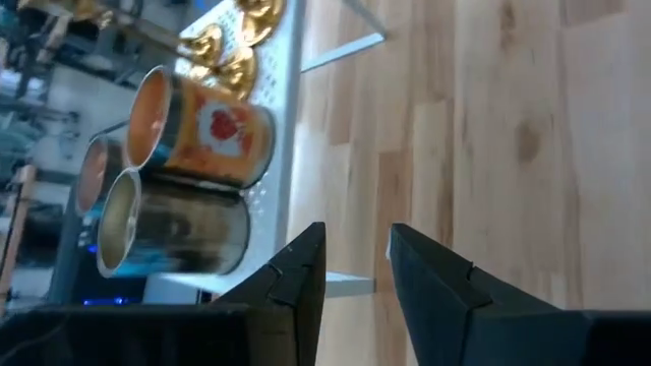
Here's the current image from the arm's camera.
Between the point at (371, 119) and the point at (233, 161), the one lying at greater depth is the point at (371, 119).
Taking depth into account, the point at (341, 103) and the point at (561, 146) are 259 mm apart.
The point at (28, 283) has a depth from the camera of 2560 mm.
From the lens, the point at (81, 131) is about 3196 mm away.
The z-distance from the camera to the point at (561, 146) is 269 mm.
